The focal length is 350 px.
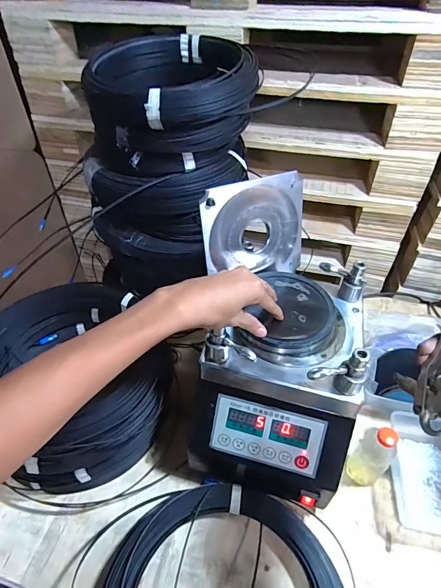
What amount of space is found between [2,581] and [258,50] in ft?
3.624

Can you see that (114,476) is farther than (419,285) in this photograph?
No

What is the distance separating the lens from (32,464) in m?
0.497

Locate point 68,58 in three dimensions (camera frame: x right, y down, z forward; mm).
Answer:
(-383, -592, 883)

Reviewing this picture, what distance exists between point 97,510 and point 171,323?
0.390 metres

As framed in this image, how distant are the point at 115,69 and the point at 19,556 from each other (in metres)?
0.810

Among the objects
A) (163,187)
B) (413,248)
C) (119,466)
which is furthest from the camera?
(413,248)

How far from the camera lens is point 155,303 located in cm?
36.7

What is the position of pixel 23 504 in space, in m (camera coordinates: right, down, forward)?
(-0.311, 0.333, 0.556)

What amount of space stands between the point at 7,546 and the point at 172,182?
2.072 feet

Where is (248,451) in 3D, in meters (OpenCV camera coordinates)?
(0.040, 0.224, 0.501)

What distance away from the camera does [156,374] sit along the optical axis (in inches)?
21.24

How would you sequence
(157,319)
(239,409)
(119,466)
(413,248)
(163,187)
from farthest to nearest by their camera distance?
1. (413,248)
2. (163,187)
3. (119,466)
4. (239,409)
5. (157,319)

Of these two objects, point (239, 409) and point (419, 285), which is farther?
point (419, 285)

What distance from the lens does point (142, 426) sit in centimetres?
55.0

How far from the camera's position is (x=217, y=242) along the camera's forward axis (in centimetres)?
51.8

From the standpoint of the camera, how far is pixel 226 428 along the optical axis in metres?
0.504

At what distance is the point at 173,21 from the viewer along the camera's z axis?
29.23 inches

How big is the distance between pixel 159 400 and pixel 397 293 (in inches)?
30.93

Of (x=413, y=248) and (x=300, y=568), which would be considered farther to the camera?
(x=413, y=248)

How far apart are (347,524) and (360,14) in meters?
0.914

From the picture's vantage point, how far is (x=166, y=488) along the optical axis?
1.886 ft

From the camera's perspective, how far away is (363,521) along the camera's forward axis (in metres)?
0.548
